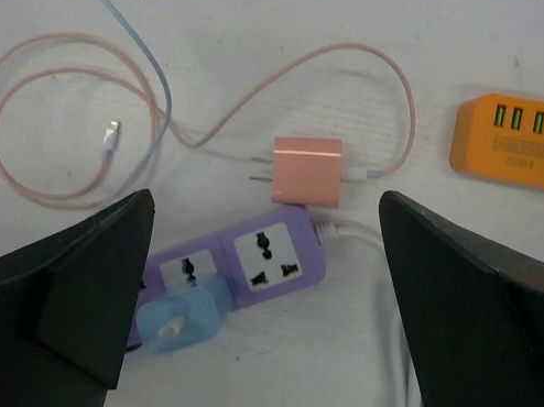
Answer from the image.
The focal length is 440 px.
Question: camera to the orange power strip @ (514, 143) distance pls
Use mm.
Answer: The orange power strip @ (514, 143) sits about 246 mm away.

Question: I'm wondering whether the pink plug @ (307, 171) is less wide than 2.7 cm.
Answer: nope

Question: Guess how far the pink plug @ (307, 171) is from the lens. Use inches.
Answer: Depth: 10.3 in.

